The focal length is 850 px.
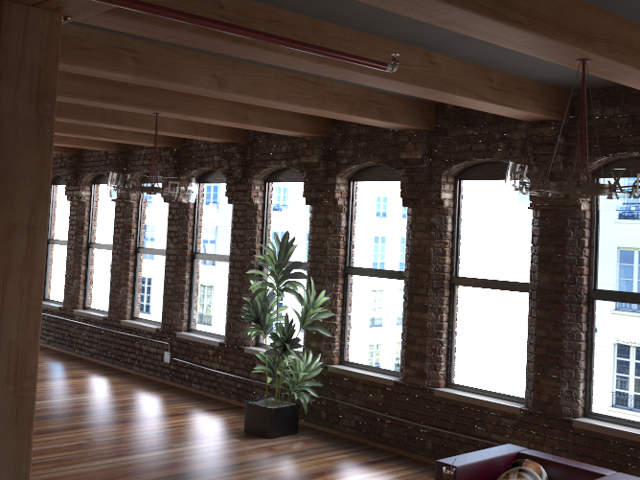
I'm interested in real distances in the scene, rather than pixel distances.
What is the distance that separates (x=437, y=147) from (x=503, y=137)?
2.50 feet

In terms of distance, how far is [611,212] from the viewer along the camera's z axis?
6.95 metres

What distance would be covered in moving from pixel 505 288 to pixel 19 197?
16.0 feet

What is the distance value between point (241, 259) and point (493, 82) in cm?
484

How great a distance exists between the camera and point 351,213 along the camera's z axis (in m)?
9.20

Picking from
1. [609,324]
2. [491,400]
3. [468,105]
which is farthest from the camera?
[491,400]

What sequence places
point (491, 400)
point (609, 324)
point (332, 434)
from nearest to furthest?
point (609, 324) < point (491, 400) < point (332, 434)

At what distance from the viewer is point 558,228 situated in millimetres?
7105

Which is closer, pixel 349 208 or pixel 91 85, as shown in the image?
pixel 91 85

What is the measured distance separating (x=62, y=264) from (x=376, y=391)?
7.47 meters

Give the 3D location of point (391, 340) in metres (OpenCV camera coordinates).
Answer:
(0.73, 1.02, 8.70)

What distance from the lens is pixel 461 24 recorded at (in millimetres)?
3956

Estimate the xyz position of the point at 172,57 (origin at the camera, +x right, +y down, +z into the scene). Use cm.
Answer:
(-106, -132, 610)

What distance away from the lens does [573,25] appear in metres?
4.30

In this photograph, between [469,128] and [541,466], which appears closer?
[541,466]

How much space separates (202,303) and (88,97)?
4.46 metres

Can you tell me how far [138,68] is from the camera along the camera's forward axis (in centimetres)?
592

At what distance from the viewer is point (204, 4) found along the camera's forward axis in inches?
178

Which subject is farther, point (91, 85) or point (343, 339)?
point (343, 339)

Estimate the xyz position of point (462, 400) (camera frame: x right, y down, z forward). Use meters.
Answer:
(1.30, 1.46, 7.79)

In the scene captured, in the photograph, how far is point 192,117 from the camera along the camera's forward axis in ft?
26.3

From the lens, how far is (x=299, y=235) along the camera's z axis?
9849 mm

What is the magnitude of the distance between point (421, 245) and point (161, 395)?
4.22 metres
